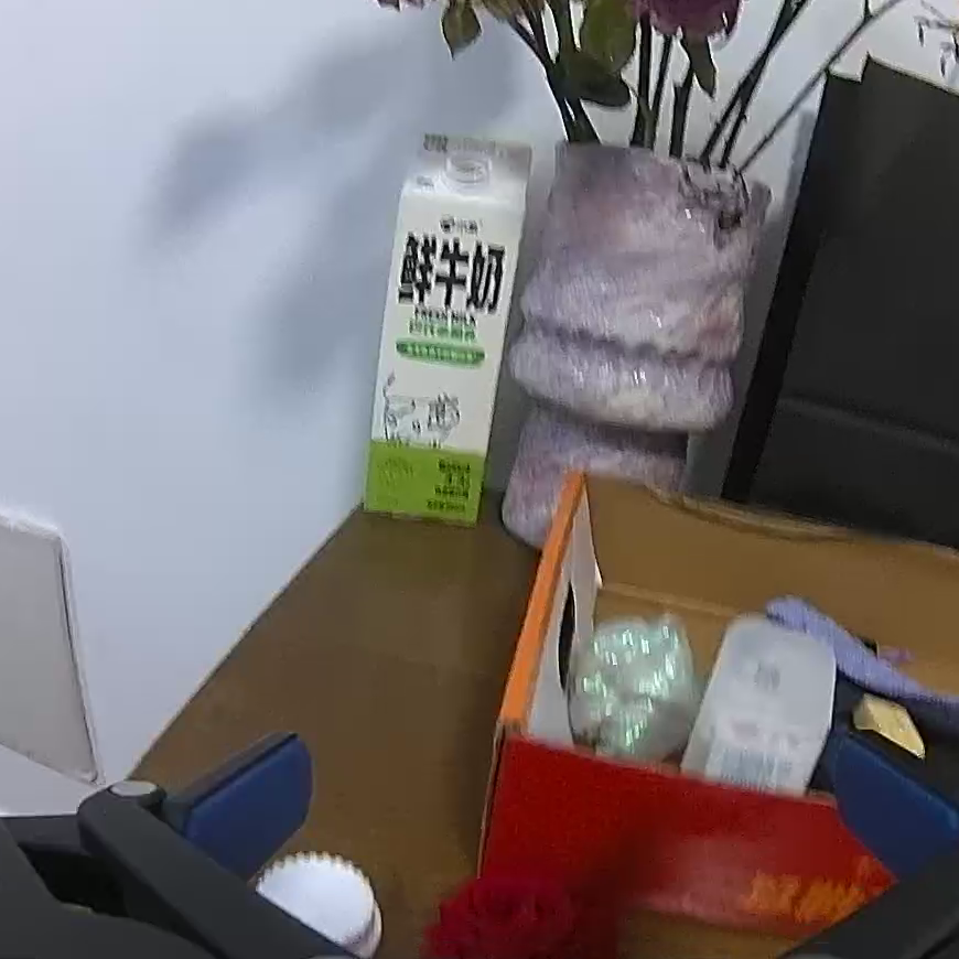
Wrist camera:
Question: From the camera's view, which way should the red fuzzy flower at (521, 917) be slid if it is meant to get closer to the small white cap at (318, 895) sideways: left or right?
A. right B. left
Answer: B.

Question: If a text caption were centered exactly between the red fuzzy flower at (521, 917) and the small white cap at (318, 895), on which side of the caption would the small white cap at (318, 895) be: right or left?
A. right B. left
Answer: B.

